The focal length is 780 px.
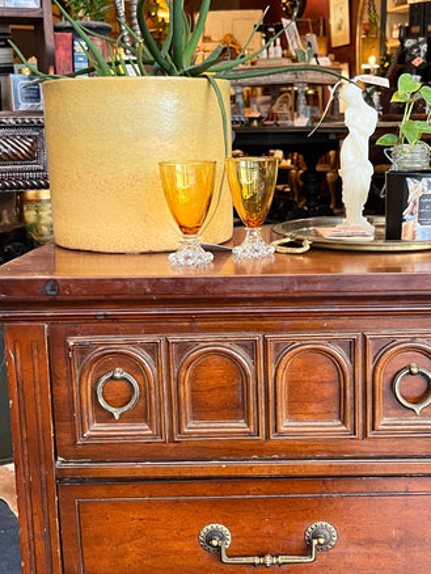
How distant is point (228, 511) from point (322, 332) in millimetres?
280

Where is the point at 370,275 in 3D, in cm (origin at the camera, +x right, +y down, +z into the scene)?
(19, -1, 94)

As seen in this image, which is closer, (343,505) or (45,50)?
(343,505)

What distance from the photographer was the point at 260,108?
5887 millimetres

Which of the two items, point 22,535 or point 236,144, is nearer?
point 22,535

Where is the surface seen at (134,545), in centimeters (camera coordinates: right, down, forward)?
(-11, 35, 106)

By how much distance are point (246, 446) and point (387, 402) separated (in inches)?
7.5

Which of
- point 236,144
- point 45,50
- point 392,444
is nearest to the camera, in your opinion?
point 392,444

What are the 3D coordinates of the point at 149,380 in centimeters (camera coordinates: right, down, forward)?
(-8, 12, 101)

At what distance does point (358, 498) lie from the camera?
1026 millimetres

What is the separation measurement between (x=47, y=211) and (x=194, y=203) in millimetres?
1761

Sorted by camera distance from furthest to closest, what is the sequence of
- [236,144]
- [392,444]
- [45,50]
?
[236,144] → [45,50] → [392,444]

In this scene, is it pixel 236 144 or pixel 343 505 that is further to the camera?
pixel 236 144

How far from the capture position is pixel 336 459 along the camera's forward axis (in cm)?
101

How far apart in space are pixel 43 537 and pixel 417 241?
0.65 metres

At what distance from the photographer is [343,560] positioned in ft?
3.43

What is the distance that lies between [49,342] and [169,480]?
24cm

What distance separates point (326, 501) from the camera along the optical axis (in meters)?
1.03

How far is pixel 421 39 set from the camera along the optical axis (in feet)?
19.6

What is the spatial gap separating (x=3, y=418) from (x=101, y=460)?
3.82ft

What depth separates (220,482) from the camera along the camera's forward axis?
3.40 ft

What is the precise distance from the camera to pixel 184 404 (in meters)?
1.01

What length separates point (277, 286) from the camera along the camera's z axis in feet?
3.12
